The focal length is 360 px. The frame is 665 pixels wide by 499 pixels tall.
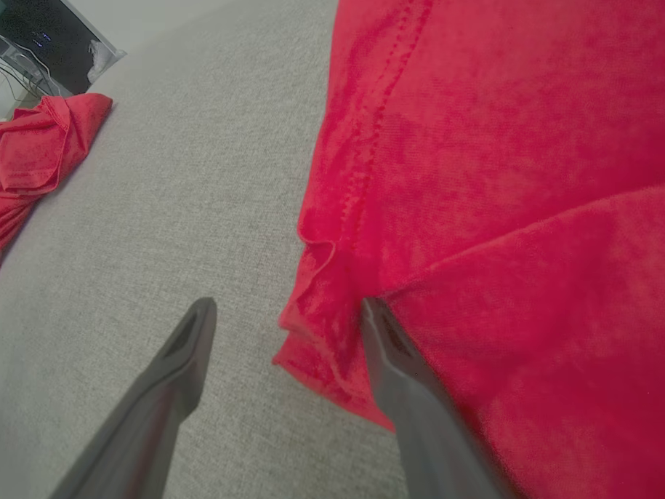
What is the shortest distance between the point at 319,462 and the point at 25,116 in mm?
414

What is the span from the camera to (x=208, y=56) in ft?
0.907

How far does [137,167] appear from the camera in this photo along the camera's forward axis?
0.762 feet

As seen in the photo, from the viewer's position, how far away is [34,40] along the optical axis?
1365 millimetres

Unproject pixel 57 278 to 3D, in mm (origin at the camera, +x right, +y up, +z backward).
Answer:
(-190, -19, -222)

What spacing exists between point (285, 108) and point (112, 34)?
97.1 centimetres

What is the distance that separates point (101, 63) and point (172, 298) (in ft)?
6.179

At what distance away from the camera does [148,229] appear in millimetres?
190

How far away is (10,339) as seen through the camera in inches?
8.90

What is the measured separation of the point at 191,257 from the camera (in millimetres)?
161

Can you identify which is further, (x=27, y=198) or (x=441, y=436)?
(x=27, y=198)

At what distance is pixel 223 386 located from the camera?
125mm

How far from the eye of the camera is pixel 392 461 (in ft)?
0.303

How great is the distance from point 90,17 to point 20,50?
0.937 meters

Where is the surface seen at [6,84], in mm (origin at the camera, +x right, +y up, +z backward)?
(-2033, 1048, -2004)

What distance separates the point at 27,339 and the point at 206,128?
187 mm

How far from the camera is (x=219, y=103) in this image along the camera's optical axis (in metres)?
0.220

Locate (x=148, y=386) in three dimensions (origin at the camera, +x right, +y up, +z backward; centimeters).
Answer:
(-3.8, -2.8, -6.7)

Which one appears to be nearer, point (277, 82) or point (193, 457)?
point (193, 457)

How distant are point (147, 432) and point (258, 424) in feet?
0.198

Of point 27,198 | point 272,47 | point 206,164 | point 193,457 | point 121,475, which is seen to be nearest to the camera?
point 121,475

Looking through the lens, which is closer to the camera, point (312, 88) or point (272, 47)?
point (312, 88)

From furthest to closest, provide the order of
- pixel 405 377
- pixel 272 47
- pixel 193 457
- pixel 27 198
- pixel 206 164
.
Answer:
pixel 27 198, pixel 272 47, pixel 206 164, pixel 193 457, pixel 405 377
